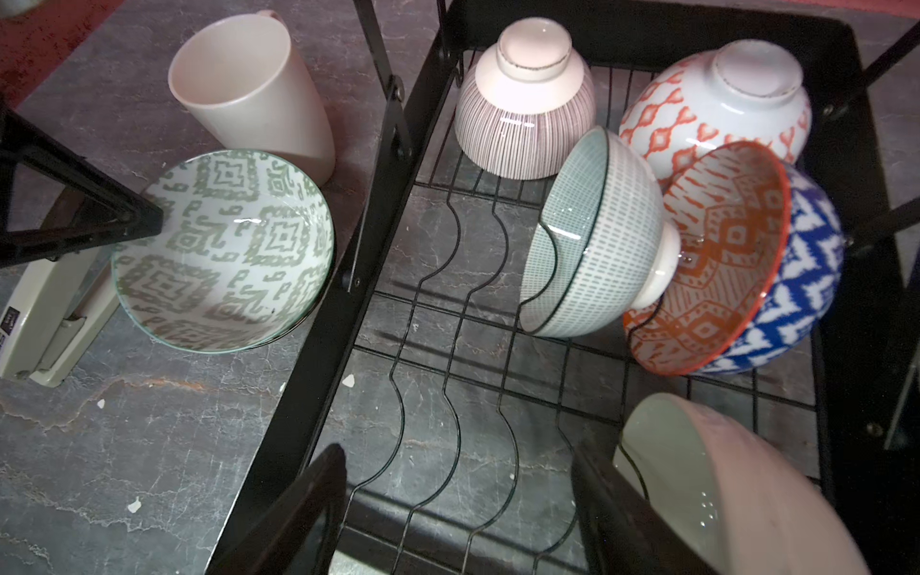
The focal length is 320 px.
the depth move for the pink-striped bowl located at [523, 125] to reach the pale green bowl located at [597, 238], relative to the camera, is closer
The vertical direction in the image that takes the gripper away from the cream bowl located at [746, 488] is up.
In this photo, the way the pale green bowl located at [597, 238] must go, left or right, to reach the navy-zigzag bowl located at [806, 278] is right.
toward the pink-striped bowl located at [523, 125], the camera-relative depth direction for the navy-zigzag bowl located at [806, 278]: farther
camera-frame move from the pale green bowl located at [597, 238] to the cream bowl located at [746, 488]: 3.2 centimeters right, 7.7 centimeters down and 3.3 centimeters back
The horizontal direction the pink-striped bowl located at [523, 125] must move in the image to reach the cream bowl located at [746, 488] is right.
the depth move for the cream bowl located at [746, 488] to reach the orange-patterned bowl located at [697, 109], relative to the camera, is farther
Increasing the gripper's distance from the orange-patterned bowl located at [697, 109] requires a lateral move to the left.
